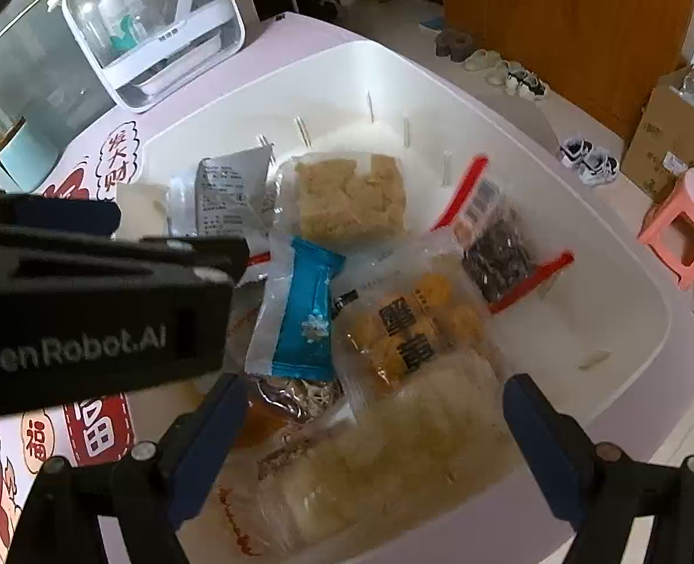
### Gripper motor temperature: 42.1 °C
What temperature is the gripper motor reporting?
The gripper motor is reporting 42.1 °C.

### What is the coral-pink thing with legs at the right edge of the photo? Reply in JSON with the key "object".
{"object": "plastic stool"}

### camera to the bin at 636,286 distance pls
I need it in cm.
I'd say 12.7 cm.

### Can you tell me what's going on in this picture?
A robot gripper is held over a white plastic bin of individually wrapped snacks on a table, with shoes and a cardboard box on the floor in the background.

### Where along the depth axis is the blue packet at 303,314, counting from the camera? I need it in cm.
It's 18.5 cm away.

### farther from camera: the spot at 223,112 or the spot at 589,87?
The spot at 589,87 sits farther back.

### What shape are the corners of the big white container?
The corners of the white container are rounded.

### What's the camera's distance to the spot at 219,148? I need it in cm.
It's roughly 28.7 cm from the lens.

